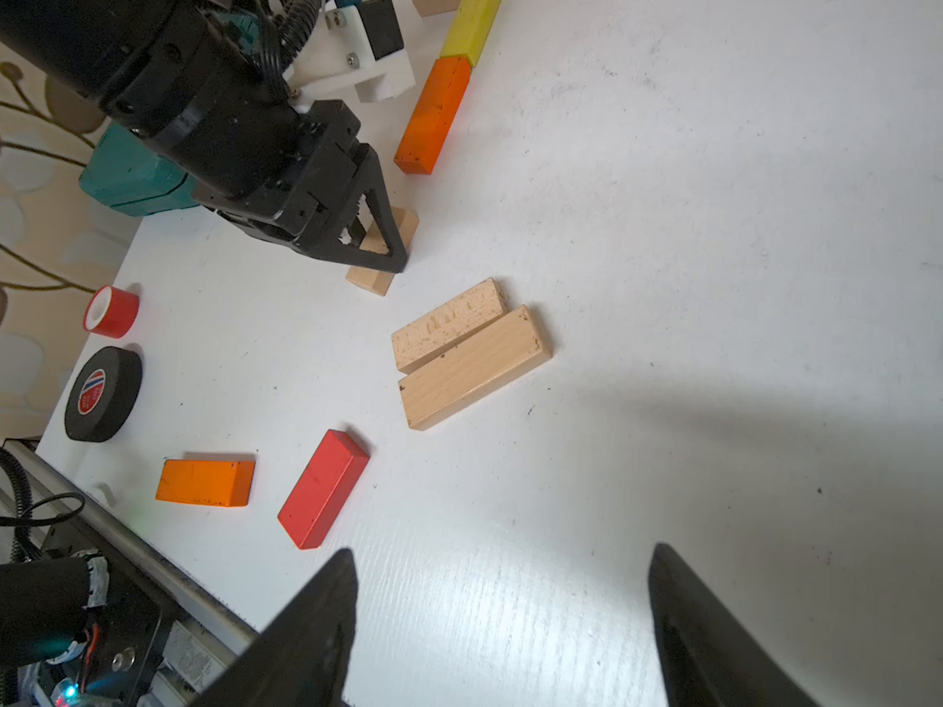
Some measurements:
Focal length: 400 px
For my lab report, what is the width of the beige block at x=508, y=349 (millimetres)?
around 32 millimetres
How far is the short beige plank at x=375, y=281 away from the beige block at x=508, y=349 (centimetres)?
around 12.0 centimetres
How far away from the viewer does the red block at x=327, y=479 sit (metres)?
around 0.244 metres
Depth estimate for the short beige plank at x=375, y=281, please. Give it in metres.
around 0.282 metres
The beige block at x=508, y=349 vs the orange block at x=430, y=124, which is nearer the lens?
the beige block
